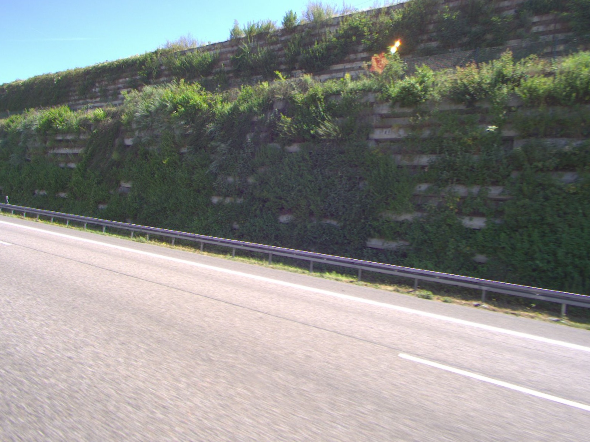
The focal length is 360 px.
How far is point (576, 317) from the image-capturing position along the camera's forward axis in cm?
1152

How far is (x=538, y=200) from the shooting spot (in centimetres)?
1331

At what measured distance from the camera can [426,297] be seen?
11.3 meters

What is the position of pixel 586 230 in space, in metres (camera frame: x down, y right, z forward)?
(0.30, 9.61, 12.30)

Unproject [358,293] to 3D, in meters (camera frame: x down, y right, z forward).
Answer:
(2.03, 1.84, 10.64)

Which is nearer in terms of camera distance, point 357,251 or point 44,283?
point 44,283

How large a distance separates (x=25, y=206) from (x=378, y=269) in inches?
1290

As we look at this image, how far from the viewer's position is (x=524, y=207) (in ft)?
44.8

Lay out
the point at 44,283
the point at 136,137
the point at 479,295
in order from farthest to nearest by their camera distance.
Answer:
the point at 136,137 > the point at 479,295 > the point at 44,283

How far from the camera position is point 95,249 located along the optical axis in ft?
42.7

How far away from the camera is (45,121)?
32828 mm

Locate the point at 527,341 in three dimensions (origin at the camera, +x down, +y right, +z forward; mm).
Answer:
(2252, 4487, 7103)

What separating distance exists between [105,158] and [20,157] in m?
13.8

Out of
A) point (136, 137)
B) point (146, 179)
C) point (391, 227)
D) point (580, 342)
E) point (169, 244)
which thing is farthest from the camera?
point (136, 137)

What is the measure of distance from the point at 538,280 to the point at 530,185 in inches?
133

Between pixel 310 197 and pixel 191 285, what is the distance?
403 inches

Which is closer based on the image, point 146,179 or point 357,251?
point 357,251

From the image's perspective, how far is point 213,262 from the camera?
45.0 feet

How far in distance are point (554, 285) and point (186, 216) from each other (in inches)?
709

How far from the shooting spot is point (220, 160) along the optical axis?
21727 millimetres

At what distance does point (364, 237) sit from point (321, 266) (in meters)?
2.27

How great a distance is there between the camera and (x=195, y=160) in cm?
2229

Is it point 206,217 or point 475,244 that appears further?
point 206,217
